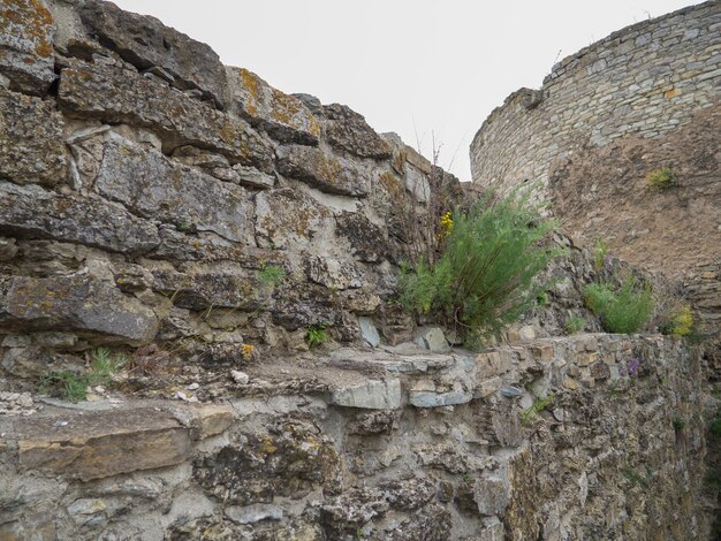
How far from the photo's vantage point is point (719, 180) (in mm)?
6652

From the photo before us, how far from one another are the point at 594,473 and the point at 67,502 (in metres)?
2.62

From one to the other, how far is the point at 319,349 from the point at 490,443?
0.74m

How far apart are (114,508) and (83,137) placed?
92 centimetres

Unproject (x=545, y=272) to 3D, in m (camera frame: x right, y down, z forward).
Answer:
(1.18, 0.01, 3.35)

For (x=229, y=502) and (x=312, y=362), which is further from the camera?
(x=312, y=362)

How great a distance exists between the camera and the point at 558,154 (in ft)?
26.9

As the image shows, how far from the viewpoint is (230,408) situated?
1.35 m

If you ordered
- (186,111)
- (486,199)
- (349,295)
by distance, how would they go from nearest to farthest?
1. (186,111)
2. (349,295)
3. (486,199)

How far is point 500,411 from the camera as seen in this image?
2.07 metres

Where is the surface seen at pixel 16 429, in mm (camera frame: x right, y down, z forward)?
(-668, 310, 1022)

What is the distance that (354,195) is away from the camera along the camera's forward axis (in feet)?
6.97

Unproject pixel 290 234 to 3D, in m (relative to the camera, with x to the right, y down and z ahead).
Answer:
(-0.25, -0.13, 1.85)

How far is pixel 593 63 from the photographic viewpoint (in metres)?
7.75

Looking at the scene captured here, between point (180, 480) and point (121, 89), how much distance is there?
106cm

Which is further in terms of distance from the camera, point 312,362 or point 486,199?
point 486,199

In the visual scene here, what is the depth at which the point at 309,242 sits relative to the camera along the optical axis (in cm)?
191

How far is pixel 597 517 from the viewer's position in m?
2.71

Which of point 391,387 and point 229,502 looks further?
point 391,387

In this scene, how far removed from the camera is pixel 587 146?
25.6ft

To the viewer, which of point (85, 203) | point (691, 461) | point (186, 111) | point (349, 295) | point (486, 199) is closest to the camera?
point (85, 203)

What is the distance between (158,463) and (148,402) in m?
0.18

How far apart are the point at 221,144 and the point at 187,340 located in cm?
64
